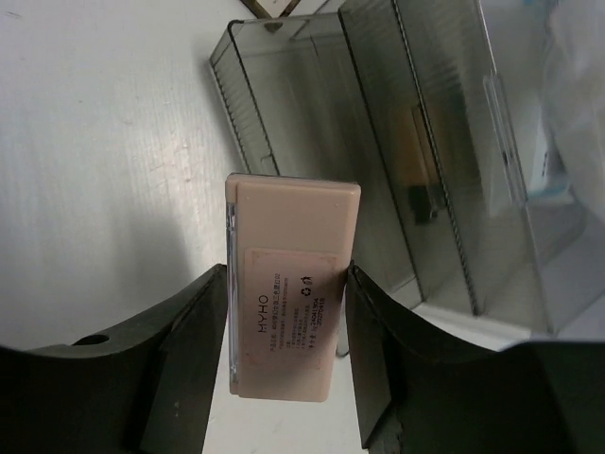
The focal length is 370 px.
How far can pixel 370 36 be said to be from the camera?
0.244 meters

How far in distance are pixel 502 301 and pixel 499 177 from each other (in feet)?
0.268

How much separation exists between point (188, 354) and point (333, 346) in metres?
0.081

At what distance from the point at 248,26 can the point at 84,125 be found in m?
0.146

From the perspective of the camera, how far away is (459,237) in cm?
24.4

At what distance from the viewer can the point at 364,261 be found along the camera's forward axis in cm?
34.6

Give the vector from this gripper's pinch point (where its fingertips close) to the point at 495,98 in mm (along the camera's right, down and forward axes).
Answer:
(107, -86, 42)

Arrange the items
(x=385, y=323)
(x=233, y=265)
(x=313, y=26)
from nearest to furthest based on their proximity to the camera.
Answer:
(x=385, y=323)
(x=233, y=265)
(x=313, y=26)

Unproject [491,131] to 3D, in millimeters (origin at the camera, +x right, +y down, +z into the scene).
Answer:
(102, -54, 199)

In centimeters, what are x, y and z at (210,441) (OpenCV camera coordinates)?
(-7.1, 15.9, 28.0)

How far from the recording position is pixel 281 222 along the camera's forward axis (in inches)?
5.10

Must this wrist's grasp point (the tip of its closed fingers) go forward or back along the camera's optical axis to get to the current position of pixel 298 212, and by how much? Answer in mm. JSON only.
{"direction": "back", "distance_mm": 21}

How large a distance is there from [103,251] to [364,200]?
0.219 metres

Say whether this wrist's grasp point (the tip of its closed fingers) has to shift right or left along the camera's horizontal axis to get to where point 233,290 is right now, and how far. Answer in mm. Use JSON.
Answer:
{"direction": "left", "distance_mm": 20}

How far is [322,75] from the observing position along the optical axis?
0.324 metres

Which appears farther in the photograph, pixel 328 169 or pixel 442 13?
pixel 328 169

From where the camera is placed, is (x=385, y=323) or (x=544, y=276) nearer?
(x=385, y=323)

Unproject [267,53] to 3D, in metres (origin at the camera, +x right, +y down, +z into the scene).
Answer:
(-0.029, -0.146, 0.300)

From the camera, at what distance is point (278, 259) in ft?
0.443

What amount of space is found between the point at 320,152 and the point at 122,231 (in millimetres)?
171

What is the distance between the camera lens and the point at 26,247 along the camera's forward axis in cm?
22.4

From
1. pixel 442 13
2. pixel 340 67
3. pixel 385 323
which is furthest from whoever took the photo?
pixel 340 67

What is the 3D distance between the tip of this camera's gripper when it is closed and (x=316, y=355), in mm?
38

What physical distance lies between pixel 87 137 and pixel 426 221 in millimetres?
239

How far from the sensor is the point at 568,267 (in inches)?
8.58

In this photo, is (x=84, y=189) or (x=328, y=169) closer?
(x=84, y=189)

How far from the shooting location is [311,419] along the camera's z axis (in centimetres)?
32.2
